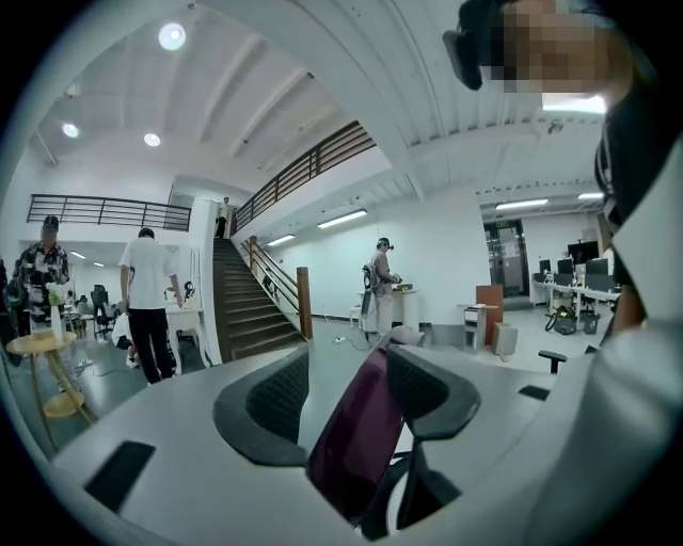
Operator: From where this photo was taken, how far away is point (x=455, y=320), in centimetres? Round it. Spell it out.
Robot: two hundred forty-five centimetres
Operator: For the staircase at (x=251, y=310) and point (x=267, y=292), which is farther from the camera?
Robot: point (x=267, y=292)
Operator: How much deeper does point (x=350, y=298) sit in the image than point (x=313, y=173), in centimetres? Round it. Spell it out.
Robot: eighty-four centimetres
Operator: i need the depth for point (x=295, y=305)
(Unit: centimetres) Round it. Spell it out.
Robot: two hundred eighty-nine centimetres
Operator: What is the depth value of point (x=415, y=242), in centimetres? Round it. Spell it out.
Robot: two hundred eighty-six centimetres
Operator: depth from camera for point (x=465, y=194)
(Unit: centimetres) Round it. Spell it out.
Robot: two hundred thirty-one centimetres
